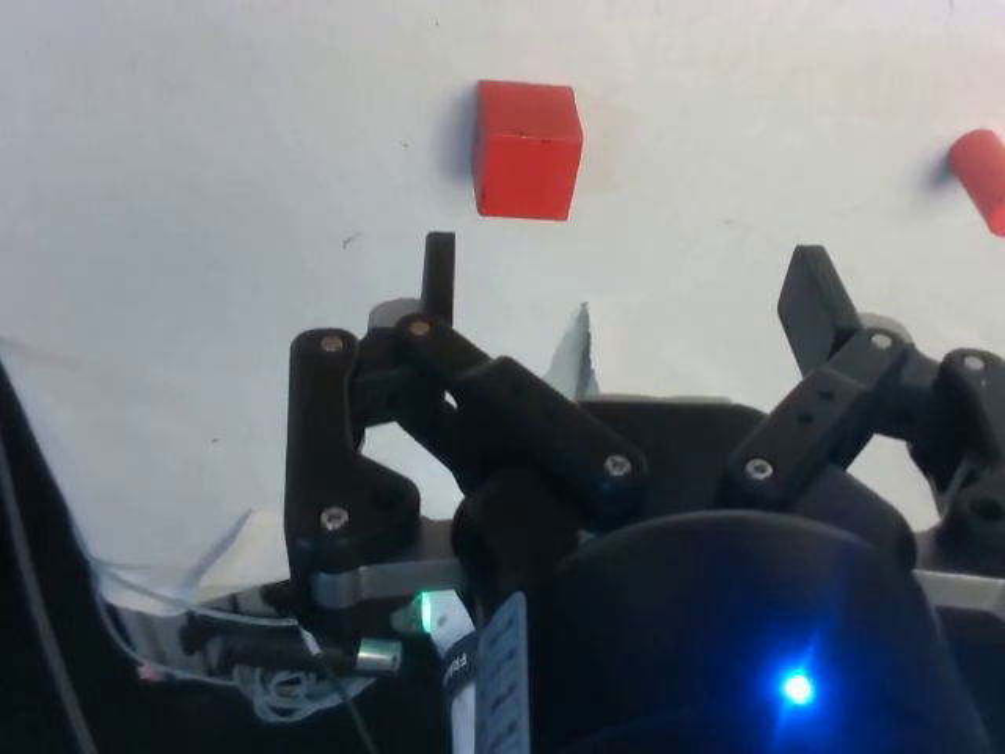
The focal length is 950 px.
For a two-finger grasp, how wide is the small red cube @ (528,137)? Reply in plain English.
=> Width-wise, the small red cube @ (528,137) comes in at 5.4 centimeters.
